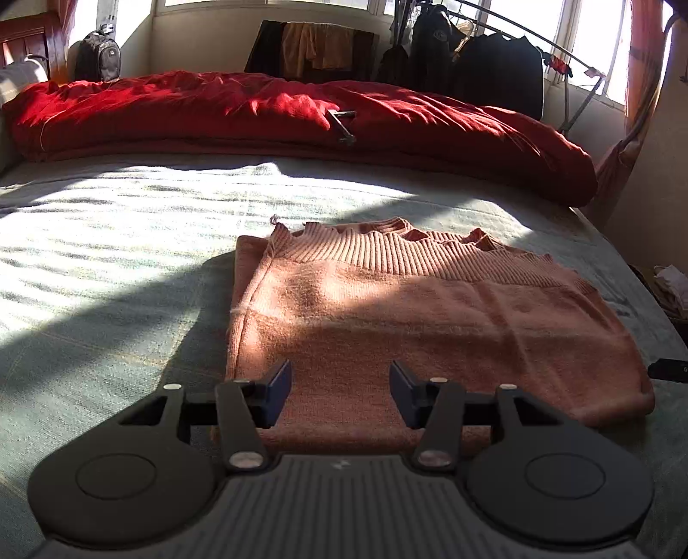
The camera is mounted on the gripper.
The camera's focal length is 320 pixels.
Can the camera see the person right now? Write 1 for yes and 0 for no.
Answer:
0
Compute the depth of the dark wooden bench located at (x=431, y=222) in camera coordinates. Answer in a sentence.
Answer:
I don't see any dark wooden bench in this image.
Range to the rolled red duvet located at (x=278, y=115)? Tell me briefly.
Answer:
Estimated at 22.9 inches.
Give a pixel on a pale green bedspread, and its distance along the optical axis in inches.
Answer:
(x=108, y=267), 11.6 inches
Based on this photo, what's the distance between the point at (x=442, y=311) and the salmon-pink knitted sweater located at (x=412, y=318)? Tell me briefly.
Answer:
roughly 1.3 inches
